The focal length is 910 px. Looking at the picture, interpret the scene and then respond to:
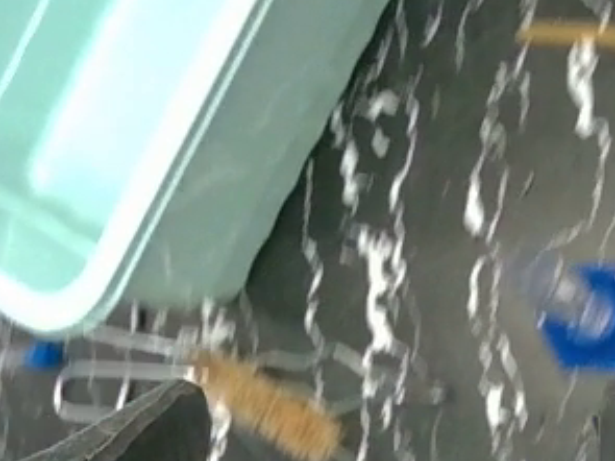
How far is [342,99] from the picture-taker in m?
0.501

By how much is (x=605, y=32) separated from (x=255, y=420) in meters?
0.265

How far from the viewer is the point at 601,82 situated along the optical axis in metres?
0.442

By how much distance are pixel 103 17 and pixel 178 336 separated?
0.196 metres

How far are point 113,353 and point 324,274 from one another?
13.6cm

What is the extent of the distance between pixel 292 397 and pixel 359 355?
4.0 centimetres

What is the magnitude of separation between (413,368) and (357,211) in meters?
0.089

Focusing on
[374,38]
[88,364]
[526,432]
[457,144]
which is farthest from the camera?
[88,364]

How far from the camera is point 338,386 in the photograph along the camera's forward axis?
0.473 metres

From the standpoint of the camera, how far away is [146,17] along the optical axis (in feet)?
1.838

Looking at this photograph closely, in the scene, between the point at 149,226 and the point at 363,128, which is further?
the point at 363,128

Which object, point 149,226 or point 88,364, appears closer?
point 149,226

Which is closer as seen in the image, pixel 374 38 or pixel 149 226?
pixel 149 226

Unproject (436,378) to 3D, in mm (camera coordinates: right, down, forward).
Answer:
(66, 75, 452)

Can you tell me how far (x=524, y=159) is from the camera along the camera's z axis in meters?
0.452

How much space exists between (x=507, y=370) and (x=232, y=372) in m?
0.143

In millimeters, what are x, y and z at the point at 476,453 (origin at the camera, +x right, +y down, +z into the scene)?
(84, 111, 436)

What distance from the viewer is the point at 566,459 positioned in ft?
1.368

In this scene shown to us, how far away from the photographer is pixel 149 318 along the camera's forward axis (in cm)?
52.9

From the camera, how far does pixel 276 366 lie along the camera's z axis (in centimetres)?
49.1

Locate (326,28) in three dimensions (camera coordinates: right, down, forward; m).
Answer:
(0.011, -0.095, 0.440)

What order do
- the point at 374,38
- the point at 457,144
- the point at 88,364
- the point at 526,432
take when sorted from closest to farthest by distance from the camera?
the point at 526,432 < the point at 457,144 < the point at 374,38 < the point at 88,364

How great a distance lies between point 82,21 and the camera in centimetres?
56.0
